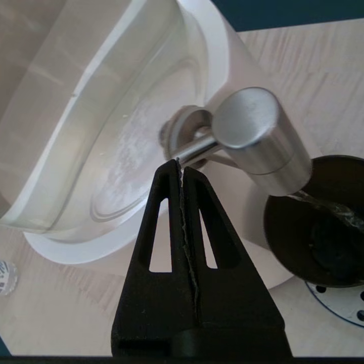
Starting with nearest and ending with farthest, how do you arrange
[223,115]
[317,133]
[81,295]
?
[223,115] → [317,133] → [81,295]

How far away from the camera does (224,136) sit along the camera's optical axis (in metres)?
0.115

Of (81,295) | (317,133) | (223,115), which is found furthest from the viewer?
(81,295)

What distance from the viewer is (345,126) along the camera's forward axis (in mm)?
366

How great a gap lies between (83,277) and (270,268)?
344 millimetres

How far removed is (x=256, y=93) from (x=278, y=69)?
0.361 m

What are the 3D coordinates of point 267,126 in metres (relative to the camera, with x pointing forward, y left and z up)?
(0.108, -0.027, 0.018)

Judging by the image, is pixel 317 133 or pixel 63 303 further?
pixel 63 303

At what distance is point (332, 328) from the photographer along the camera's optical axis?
0.311m

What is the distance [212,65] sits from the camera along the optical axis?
0.181m

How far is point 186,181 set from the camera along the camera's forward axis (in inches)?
4.60

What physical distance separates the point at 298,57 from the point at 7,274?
2.050ft

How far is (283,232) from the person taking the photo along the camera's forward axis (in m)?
0.229

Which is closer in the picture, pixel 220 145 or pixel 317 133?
pixel 220 145

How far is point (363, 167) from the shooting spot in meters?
0.197

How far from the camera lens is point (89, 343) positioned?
18.56 inches

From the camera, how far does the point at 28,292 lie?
60.1 cm

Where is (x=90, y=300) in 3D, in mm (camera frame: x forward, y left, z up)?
(499, 142, -185)

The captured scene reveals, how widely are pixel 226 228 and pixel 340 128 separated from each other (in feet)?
1.037

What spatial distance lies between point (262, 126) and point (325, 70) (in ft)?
1.128

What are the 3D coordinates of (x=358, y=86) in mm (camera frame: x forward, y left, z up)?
(374, -187, 102)

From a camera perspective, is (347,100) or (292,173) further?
(347,100)

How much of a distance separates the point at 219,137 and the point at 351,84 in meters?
0.326
